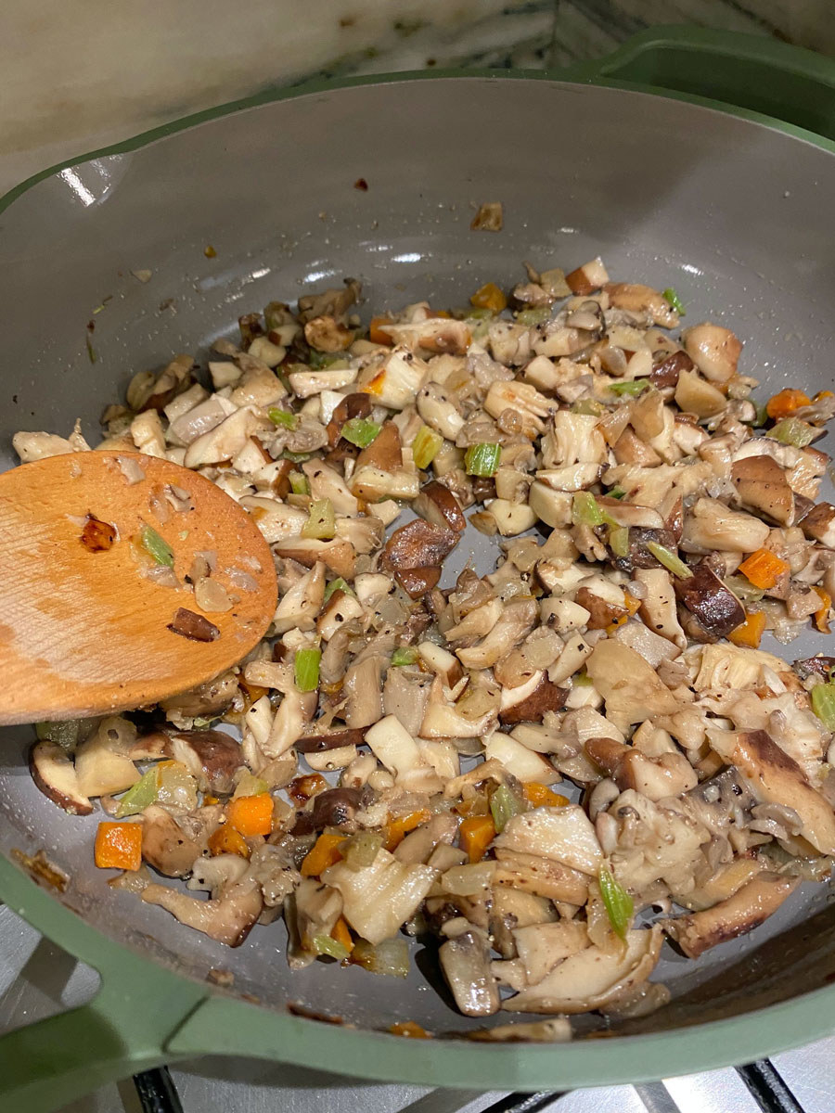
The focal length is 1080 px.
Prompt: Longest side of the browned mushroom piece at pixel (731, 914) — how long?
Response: 3.9 centimeters

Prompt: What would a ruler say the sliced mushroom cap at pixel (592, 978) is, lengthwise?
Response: 4.5 centimeters

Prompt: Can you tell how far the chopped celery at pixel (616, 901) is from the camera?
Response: 30.3 centimeters

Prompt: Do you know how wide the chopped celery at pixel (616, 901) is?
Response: 0.8 centimeters

